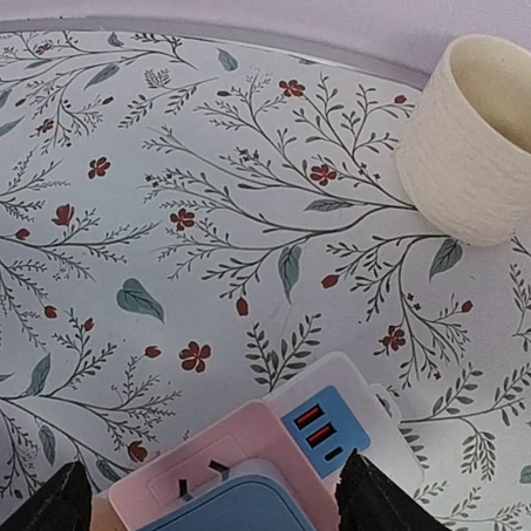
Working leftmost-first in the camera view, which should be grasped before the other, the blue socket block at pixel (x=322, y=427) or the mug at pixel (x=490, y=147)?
the blue socket block
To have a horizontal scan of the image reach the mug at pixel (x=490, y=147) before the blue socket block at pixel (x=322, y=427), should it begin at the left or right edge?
right
